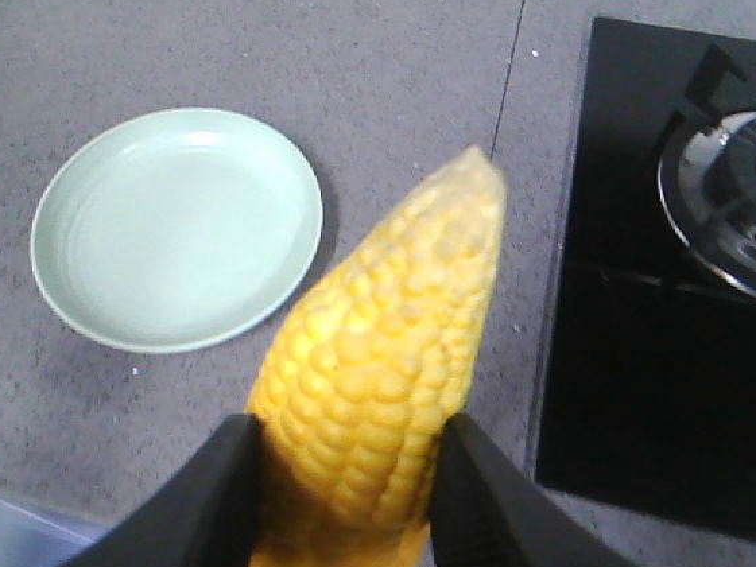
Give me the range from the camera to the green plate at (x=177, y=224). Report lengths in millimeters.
Roughly 478 millimeters.
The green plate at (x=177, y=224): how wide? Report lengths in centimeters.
Roughly 19.8 centimeters.
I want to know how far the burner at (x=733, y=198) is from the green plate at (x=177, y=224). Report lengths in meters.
Roughly 0.381 meters.
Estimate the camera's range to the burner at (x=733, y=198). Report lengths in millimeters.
Roughly 449 millimeters.
